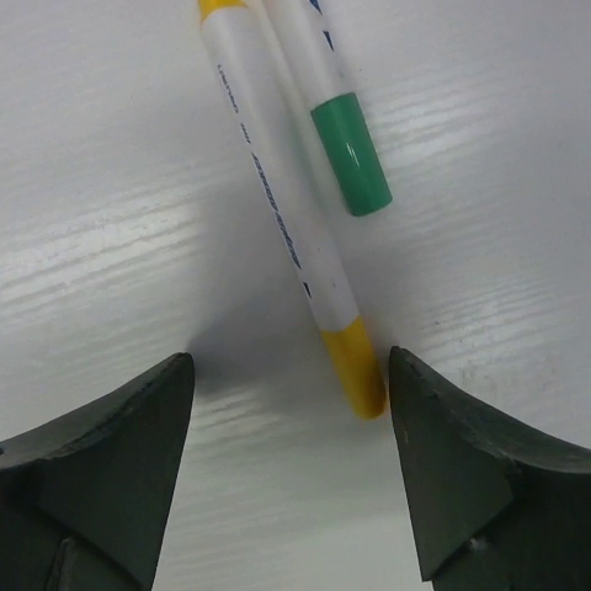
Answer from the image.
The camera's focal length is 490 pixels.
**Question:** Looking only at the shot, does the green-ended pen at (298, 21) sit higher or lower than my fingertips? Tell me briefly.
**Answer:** In the shot, the green-ended pen at (298, 21) appears higher than the fingertips.

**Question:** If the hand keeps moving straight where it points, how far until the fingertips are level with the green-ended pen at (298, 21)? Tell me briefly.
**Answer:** About 5.0 cm.

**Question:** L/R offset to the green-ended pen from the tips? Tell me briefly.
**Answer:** About 0.3 cm right, I think.

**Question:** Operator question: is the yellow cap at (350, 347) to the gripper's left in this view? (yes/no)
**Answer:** no

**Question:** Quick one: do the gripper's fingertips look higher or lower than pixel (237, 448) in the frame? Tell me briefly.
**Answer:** The gripper's fingertips are higher in the frame.

